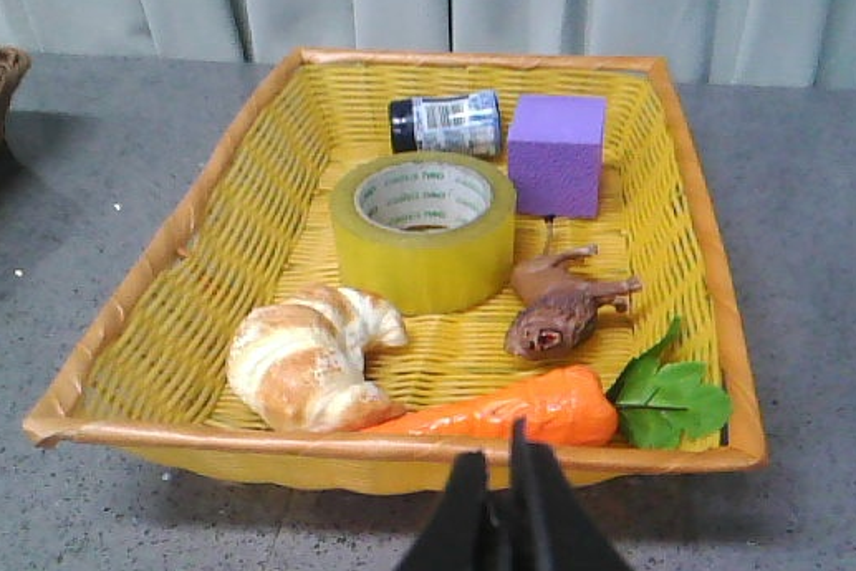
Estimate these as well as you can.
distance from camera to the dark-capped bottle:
23 inches
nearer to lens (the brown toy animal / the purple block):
the brown toy animal
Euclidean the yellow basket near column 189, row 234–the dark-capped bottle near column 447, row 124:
8 inches
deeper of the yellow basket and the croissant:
the yellow basket
